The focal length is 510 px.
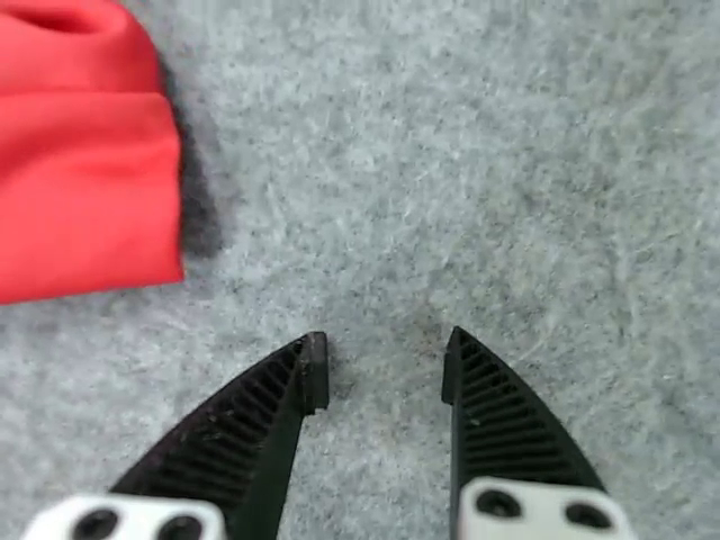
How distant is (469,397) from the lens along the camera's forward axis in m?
0.101

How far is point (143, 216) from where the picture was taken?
0.329 ft

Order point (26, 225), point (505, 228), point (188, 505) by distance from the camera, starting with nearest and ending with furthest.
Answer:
point (188, 505), point (26, 225), point (505, 228)

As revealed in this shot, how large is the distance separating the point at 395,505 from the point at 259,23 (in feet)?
0.399

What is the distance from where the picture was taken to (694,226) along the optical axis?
0.125m

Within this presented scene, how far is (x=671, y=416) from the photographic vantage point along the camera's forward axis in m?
0.134

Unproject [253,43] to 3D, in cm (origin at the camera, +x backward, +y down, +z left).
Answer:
(-11.2, -4.8, 2.0)

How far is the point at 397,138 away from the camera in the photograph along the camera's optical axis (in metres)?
0.117

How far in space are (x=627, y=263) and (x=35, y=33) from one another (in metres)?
0.138

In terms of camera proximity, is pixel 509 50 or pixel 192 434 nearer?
pixel 192 434

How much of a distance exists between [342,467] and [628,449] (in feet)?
0.246

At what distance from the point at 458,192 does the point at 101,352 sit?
9.2 centimetres

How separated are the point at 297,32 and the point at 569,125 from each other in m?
0.066

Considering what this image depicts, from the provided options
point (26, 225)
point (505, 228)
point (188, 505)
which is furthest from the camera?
point (505, 228)

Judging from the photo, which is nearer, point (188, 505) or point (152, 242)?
point (188, 505)

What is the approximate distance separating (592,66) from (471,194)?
0.039m

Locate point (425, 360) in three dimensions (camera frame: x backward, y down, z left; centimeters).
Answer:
(-12.7, 2.4, -2.0)

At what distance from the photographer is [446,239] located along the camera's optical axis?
122 mm

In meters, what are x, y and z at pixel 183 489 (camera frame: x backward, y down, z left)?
(-0.081, 0.036, 0.026)

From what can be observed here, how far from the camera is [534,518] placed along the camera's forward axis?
71 mm

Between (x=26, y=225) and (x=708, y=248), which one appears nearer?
(x=26, y=225)

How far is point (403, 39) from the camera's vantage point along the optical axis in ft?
0.373

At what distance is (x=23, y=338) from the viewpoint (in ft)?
0.394
